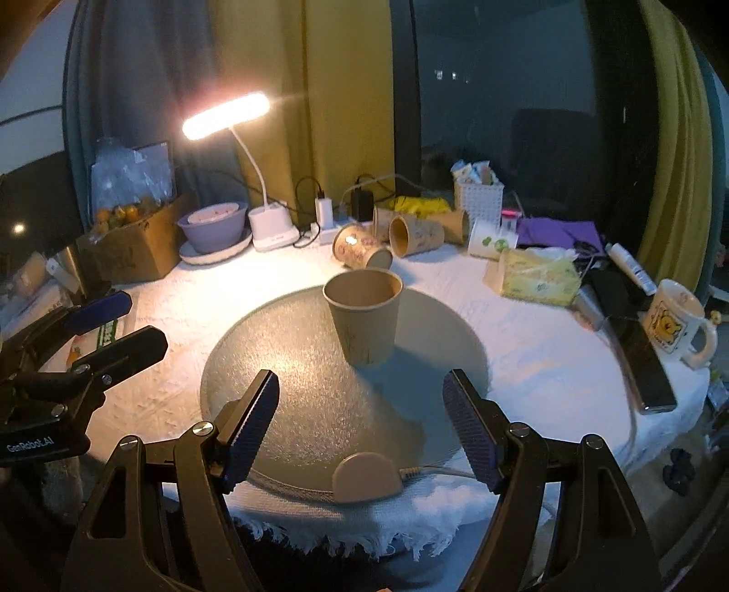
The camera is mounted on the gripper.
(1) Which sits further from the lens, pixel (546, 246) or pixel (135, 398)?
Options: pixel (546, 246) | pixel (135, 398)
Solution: pixel (546, 246)
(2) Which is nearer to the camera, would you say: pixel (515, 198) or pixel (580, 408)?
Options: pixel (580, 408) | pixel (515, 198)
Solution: pixel (580, 408)
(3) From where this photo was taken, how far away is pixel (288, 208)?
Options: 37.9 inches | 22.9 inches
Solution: 22.9 inches
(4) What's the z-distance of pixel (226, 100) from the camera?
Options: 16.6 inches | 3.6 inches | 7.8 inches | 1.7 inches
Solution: 16.6 inches
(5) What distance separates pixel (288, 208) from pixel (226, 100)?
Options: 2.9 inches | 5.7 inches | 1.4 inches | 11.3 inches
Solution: 11.3 inches
